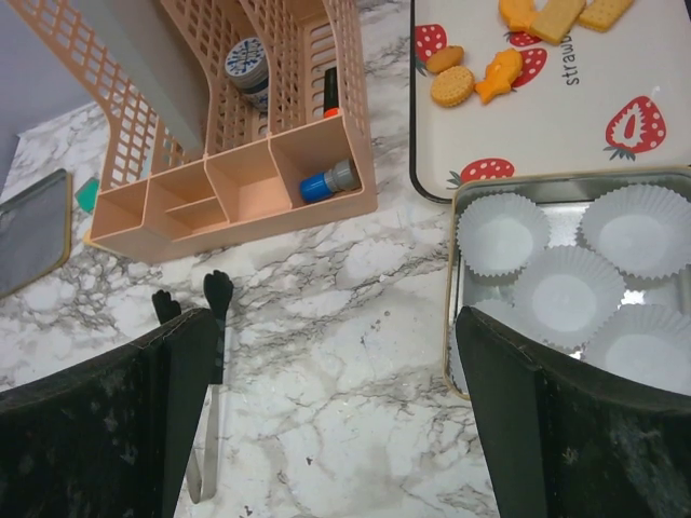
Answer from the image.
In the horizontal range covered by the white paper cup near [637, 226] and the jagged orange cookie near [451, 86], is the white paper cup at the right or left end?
right
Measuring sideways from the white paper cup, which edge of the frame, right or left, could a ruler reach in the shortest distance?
right
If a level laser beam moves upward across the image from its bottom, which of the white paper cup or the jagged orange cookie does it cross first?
the white paper cup
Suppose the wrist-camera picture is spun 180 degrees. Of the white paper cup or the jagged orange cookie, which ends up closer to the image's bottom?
the jagged orange cookie
